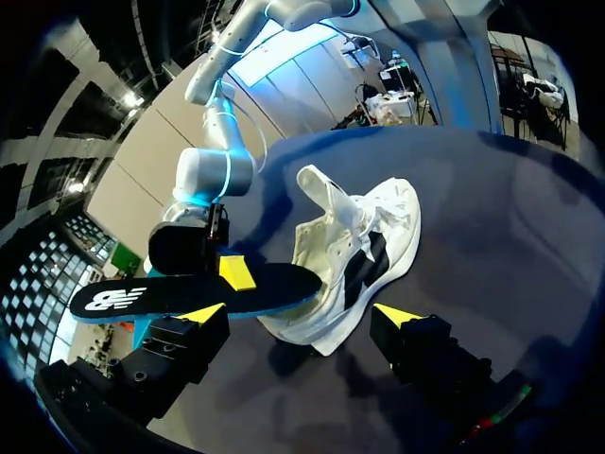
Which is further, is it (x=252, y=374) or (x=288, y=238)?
(x=288, y=238)

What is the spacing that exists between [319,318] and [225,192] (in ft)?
0.93

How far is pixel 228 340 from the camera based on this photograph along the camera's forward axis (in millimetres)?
354

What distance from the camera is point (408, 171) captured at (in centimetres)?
34.6

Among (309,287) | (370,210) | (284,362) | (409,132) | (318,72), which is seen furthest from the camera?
(318,72)

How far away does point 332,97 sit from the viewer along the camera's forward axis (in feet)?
7.33

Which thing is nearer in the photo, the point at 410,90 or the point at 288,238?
the point at 288,238

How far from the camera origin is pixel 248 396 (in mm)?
246

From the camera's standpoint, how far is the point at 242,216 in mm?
676

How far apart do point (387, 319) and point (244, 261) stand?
14.9 centimetres

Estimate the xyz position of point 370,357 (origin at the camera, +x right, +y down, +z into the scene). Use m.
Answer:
(0.086, 0.156, 0.201)

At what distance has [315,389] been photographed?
0.685 feet

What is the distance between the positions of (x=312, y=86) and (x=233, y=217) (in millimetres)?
2259

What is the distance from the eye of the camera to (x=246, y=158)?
1.233 ft

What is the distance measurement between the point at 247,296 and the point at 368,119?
2.67 m

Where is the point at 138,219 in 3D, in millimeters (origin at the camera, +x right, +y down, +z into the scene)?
(-2006, -147, 1872)

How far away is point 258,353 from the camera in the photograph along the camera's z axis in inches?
11.73

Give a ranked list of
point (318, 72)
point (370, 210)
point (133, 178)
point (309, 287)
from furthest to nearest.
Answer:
point (318, 72), point (133, 178), point (370, 210), point (309, 287)

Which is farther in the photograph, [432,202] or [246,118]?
[246,118]

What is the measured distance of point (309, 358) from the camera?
24.5cm

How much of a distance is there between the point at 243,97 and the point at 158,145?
106.8 centimetres

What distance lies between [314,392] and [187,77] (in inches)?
98.20

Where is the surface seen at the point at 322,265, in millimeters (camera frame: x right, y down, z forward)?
(28, 42, 247)
